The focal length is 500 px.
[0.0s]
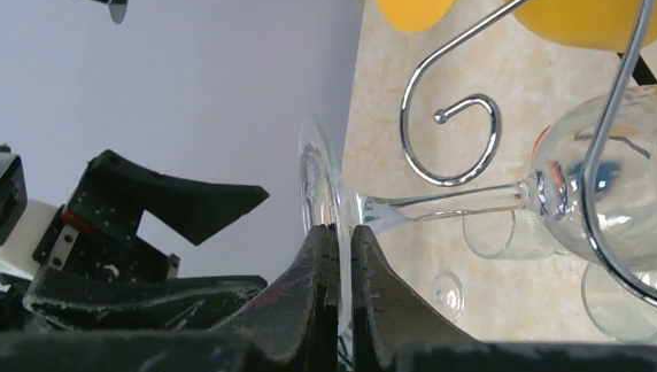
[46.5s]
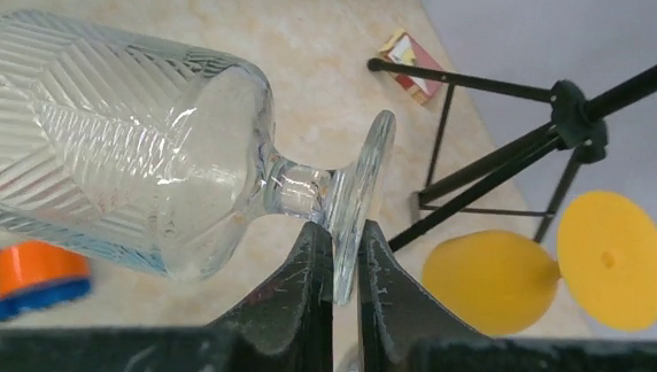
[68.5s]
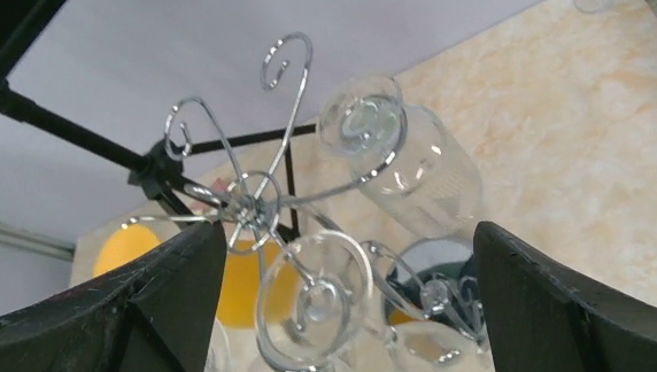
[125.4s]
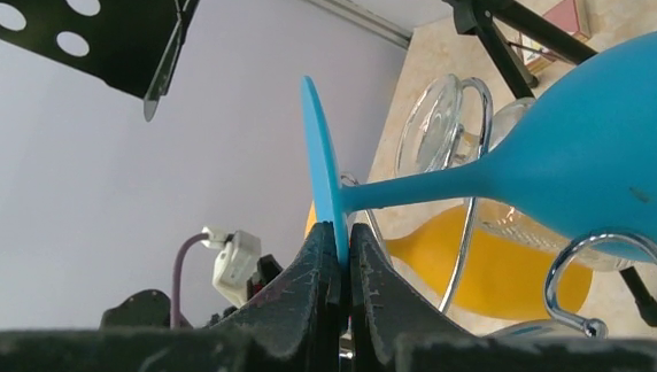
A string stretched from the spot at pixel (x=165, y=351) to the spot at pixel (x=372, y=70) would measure 1048mm.
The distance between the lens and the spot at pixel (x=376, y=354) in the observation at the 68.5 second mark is 596mm.
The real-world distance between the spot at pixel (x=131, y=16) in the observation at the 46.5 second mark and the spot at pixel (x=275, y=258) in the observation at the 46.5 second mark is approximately 310mm.
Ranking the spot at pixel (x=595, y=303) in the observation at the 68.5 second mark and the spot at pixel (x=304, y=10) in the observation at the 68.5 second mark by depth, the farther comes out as the spot at pixel (x=304, y=10) in the observation at the 68.5 second mark.
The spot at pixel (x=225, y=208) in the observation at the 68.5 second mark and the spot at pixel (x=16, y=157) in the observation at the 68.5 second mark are 684mm apart.
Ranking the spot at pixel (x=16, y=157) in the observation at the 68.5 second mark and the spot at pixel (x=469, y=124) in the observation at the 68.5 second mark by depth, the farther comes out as the spot at pixel (x=16, y=157) in the observation at the 68.5 second mark.
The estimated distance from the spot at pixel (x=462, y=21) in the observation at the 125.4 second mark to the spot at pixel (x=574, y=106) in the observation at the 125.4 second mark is 255mm.
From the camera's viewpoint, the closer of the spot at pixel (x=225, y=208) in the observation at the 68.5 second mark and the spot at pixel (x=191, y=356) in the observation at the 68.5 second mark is the spot at pixel (x=191, y=356) in the observation at the 68.5 second mark.
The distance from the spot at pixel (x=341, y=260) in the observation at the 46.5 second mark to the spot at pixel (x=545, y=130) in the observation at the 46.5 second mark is 368mm.
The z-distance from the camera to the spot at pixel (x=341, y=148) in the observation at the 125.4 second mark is 1038mm.
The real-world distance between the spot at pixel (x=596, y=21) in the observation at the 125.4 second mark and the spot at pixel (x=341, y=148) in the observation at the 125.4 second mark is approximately 564mm.
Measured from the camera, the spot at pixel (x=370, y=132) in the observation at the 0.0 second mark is 876mm away.
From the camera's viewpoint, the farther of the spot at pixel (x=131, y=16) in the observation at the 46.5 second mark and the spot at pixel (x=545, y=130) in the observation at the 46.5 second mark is the spot at pixel (x=131, y=16) in the observation at the 46.5 second mark.
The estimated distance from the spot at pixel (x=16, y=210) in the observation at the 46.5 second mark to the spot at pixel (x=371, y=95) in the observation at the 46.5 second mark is 570mm.
